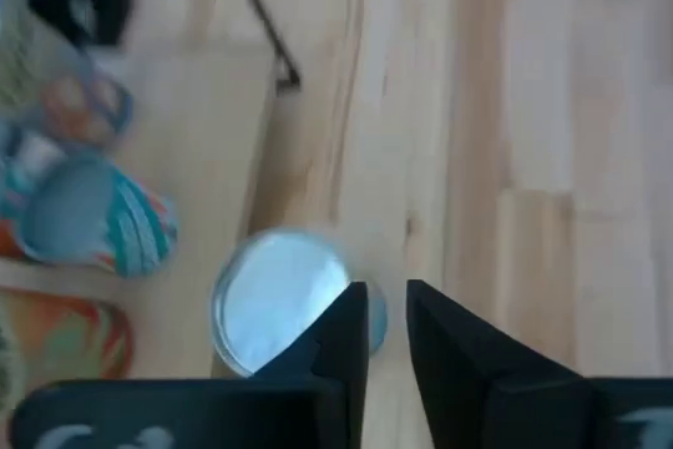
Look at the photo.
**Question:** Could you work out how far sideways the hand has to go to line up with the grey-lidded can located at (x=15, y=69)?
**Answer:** 20.0 cm to the left

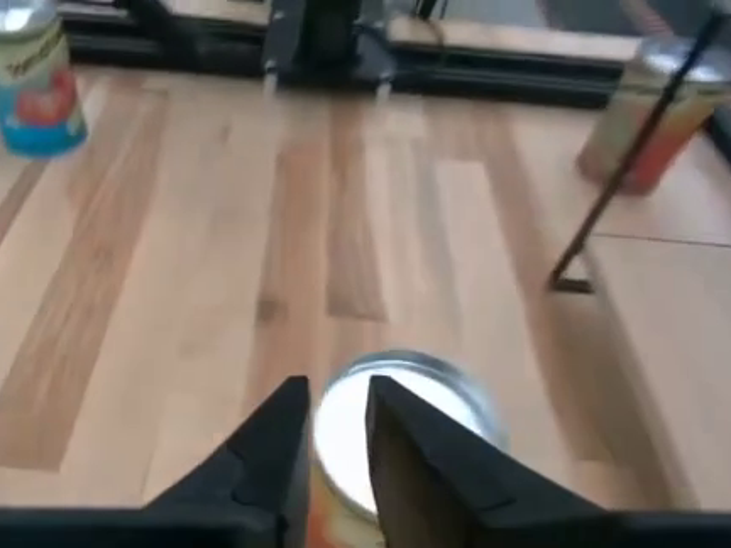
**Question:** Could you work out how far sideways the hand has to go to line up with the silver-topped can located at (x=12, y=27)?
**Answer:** 19.8 cm to the left

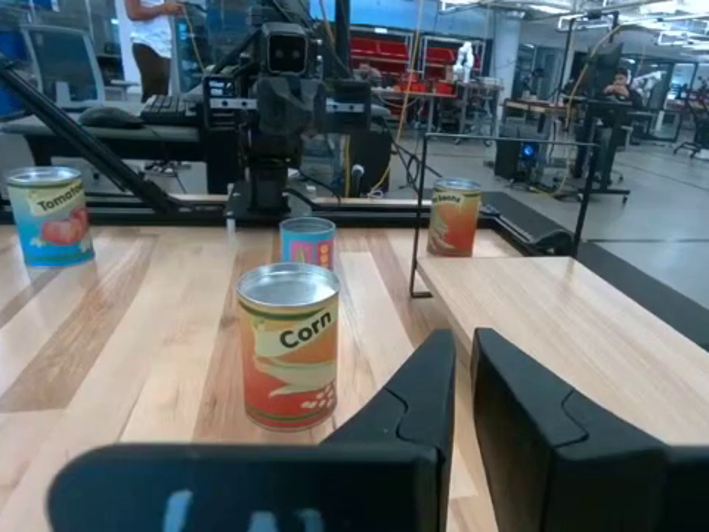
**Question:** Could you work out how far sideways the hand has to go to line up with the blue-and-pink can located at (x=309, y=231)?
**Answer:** 11.0 cm to the left

